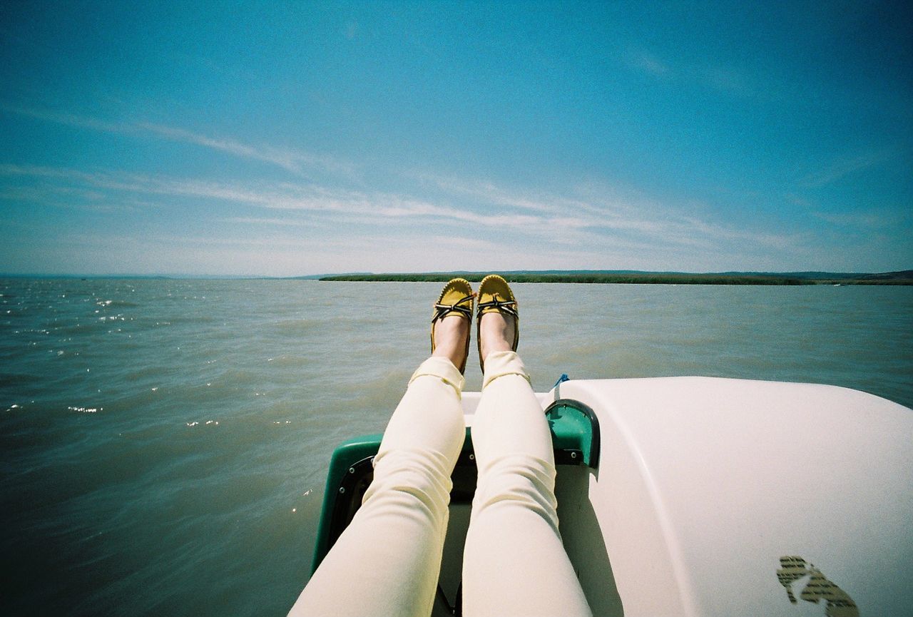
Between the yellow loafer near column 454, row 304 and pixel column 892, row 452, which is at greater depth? the yellow loafer near column 454, row 304
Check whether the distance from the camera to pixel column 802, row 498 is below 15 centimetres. no
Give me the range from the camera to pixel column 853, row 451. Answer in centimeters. 32.7 centimetres
